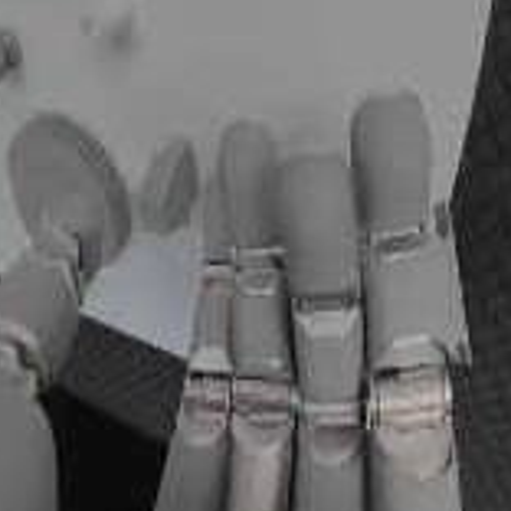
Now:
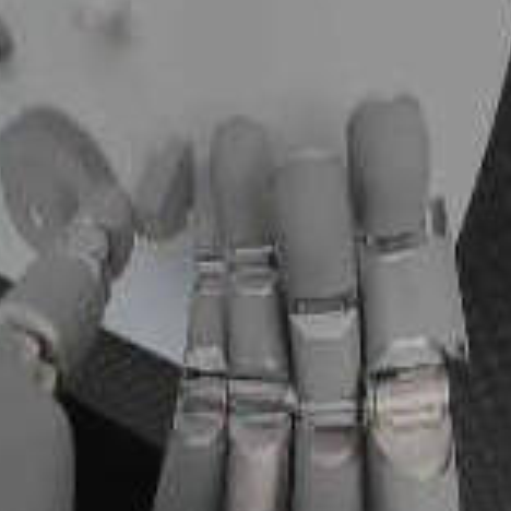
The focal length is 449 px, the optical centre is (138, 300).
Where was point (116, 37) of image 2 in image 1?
[122, 45]
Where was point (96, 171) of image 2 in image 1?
[104, 175]
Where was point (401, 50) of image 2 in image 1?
[385, 46]
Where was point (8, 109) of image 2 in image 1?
[18, 118]
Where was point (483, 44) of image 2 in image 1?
[460, 36]
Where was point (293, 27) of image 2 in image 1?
[285, 30]
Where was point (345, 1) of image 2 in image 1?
[332, 4]
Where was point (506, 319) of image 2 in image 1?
[496, 296]
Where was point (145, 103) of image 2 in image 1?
[150, 106]
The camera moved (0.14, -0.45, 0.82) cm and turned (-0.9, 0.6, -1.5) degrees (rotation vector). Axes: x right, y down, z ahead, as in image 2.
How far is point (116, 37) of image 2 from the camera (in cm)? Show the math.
Same point in image 1: (122, 45)
Lens distortion: too large to triangulate
Depth ≈ 12.5 cm
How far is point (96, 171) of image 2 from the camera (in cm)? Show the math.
Same point in image 1: (104, 175)
Lens distortion: too large to triangulate
Depth ≈ 15.7 cm
